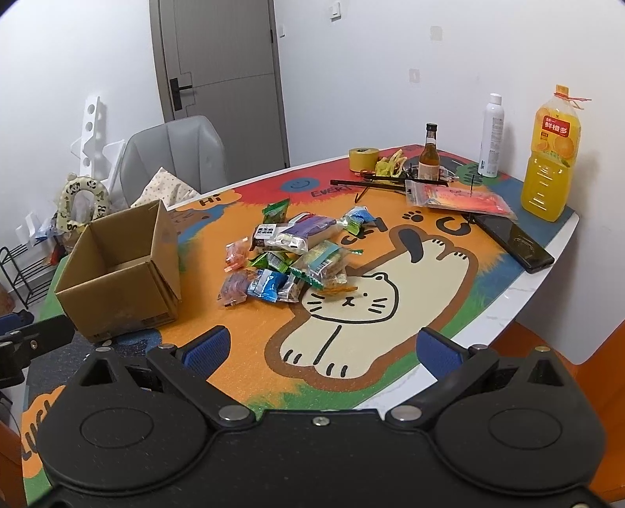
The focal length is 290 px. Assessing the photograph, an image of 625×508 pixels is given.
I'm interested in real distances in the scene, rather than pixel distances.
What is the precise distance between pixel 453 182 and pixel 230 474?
2.444 feet

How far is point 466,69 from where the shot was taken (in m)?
0.693

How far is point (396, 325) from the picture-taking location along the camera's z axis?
0.324m

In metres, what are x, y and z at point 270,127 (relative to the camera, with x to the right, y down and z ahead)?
(-0.328, -0.962, 2.086)

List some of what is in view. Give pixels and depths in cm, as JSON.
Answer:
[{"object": "orange juice bottle", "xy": [550, 156], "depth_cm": 41.9}, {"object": "tape roll", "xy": [361, 159], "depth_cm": 70.8}, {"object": "red packet", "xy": [458, 197], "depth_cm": 53.5}, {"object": "white spray bottle", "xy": [491, 136], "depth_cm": 61.9}, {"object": "black phone", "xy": [512, 242], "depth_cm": 41.3}, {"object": "small brown bottle", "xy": [429, 153], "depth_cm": 60.4}]

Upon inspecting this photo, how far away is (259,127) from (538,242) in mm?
2040

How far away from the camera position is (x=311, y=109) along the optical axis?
1.675m

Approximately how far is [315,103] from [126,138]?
129.1cm

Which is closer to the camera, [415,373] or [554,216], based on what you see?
[415,373]

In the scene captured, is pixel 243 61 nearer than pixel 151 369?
No

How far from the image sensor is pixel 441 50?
73.6 centimetres

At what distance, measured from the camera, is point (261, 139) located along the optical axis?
2.098 m

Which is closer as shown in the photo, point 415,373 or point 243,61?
point 415,373

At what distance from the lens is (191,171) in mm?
1150

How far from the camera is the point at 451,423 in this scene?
49 mm

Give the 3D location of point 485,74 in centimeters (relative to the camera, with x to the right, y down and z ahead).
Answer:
(51.2, -54.1, 64.4)

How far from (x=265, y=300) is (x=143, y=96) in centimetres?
192.5

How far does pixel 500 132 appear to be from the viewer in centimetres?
60.7
